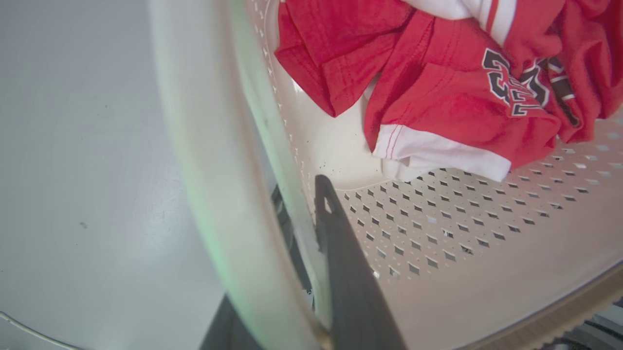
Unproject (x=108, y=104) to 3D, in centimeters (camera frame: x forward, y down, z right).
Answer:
(39.2, -11.0, -34.5)

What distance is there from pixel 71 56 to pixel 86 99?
0.068m

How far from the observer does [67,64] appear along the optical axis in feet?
1.167

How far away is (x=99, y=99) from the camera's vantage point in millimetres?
385

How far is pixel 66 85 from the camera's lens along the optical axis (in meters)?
0.365

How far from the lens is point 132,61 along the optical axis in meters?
0.377

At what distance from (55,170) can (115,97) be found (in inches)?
7.13

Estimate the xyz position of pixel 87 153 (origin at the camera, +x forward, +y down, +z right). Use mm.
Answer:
(410, -27, -399)

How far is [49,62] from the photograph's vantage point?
34.7cm

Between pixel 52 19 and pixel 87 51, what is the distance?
6.2 centimetres

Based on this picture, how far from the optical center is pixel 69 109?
1.244 feet

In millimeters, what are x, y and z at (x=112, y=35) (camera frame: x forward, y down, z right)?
(357, -211, -313)

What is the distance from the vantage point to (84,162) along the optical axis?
0.413 m

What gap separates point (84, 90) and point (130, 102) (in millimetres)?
70

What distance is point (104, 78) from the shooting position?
0.376m

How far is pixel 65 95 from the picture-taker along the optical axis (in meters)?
0.370
